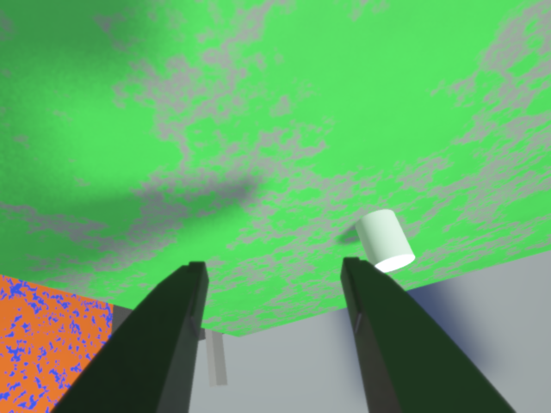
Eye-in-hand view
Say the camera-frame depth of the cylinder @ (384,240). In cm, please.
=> 22.0
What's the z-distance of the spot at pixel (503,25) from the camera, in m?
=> 0.120
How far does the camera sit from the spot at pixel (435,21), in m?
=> 0.112
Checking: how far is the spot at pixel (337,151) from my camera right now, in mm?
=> 164
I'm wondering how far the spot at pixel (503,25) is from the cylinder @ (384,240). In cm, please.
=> 13.7
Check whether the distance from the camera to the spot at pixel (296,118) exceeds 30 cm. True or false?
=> false
